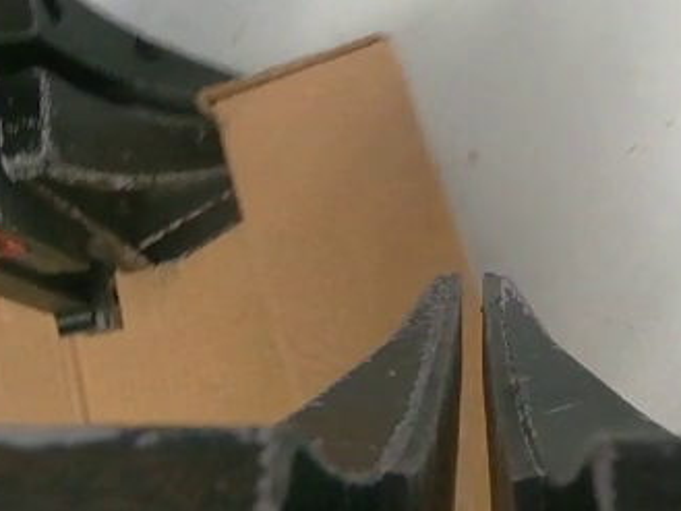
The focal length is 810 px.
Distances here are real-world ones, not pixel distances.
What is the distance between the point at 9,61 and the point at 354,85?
8.3 cm

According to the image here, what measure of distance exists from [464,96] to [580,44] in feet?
0.16

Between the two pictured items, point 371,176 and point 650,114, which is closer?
point 371,176

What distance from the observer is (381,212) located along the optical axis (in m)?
0.21

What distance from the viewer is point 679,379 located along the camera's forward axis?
0.848ft

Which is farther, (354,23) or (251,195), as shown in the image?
(354,23)

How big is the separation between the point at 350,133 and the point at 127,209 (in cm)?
6.1

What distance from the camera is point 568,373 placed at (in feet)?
0.31

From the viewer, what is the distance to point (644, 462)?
0.113 feet

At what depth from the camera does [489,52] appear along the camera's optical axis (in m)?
0.30

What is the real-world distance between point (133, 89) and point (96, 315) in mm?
66

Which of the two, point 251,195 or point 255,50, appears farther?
point 255,50

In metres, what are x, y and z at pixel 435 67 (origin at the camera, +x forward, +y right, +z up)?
(0.302, 0.037, 0.072)

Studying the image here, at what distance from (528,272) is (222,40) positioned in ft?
0.50

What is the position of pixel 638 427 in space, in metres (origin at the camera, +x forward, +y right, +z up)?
(0.081, 0.031, -0.018)

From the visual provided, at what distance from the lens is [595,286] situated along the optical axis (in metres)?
0.27

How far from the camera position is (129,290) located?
0.25 m

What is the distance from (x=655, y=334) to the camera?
0.863 ft

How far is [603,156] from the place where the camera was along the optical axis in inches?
10.98

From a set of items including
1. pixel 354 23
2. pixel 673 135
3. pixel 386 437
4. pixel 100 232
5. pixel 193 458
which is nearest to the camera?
pixel 193 458

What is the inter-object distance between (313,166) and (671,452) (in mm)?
193

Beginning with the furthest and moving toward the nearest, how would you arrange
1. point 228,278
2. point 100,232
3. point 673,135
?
point 673,135
point 228,278
point 100,232

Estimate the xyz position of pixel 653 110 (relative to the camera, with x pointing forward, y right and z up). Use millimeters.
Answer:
(277, 113, 53)
